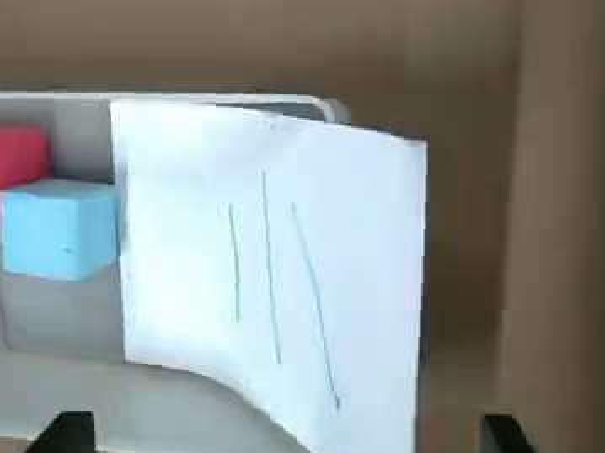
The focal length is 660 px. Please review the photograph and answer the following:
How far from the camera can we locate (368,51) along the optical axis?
43.9 cm

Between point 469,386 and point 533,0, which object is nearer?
point 533,0

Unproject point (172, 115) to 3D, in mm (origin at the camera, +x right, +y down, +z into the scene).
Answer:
(-95, -82, 483)

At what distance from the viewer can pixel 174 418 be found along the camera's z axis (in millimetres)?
476

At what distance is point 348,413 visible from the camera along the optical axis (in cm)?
37.1

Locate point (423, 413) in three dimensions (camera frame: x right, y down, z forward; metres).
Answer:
(0.092, 0.142, 0.496)

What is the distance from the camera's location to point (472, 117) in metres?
0.433

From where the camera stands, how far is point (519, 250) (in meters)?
0.447

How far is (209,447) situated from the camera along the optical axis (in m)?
0.441

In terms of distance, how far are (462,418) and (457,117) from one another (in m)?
0.225

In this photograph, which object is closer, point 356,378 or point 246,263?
point 356,378

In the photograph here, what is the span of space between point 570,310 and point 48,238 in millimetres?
369

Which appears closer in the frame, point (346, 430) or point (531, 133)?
point (346, 430)

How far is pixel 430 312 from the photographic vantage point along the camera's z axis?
474 mm

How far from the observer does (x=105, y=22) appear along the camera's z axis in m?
0.481

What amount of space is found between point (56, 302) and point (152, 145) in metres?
0.165

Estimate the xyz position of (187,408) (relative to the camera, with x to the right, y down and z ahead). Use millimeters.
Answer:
(-84, 134, 487)

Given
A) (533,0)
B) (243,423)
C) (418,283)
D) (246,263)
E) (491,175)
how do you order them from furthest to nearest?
(246,263) > (243,423) > (491,175) > (533,0) > (418,283)

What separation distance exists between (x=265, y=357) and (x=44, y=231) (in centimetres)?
18.0

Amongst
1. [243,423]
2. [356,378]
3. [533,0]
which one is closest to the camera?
[356,378]

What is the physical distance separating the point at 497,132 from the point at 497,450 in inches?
13.41

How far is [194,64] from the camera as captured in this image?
472mm

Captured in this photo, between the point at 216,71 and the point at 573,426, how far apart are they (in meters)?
0.365
